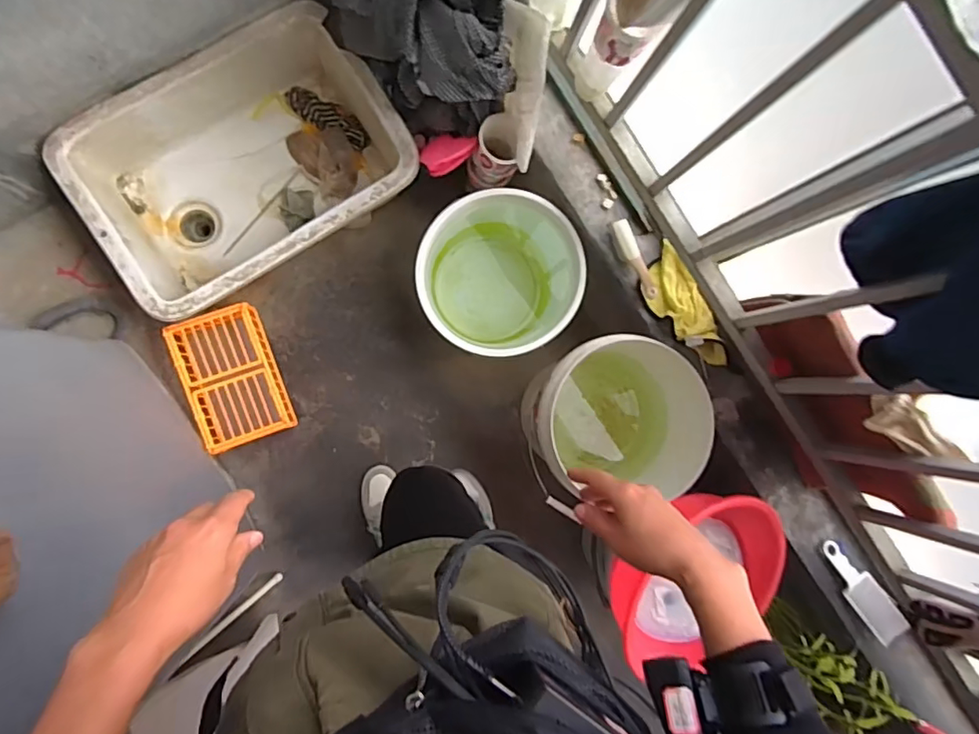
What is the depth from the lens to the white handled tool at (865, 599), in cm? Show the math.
Edges: (823, 541), (898, 637)
Actual size parallel to the image plane ≈ 23.6 cm
Size in pixels = √((898 - 823)² + (637 - 541)²) = 122 px
Focal length ≈ 570 px
Depth = focal length × actual size / size in pixels = 570 × 23.6 / 122 = 110.3 cm
